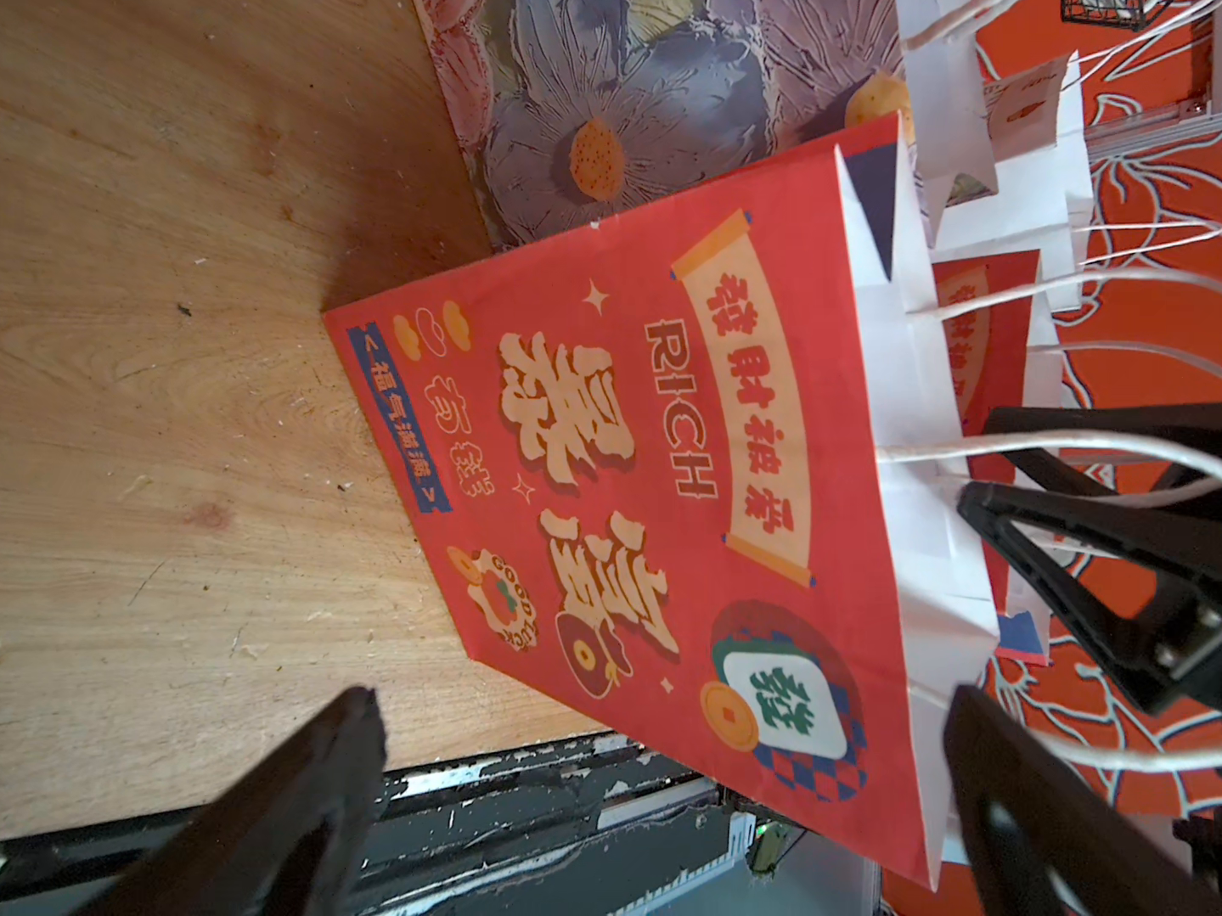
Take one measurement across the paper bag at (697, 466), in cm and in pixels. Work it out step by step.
True span ≈ 20.7 cm
Edge pixels: (610, 217), (827, 835)
Span in the image = √((827 - 610)² + (835 - 217)²) = 655 px
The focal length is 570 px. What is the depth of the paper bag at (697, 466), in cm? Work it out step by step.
Depth = focal length × true span / span in the image = 570 × 20.7 / 655 = 18.0 cm
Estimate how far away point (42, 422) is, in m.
0.224
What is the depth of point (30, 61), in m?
0.223
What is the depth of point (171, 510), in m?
0.251
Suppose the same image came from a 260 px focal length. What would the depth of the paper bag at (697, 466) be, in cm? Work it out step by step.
Depth = focal length × true span / span in the image = 260 × 20.7 / 655 = 8.2 cm
